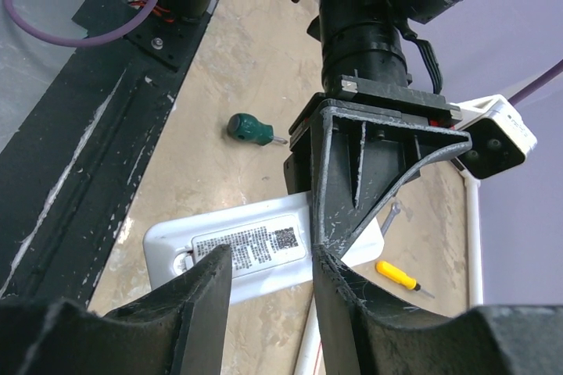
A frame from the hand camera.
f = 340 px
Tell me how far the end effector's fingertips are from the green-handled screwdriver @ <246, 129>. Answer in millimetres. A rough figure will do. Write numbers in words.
two hundred eighty-four millimetres
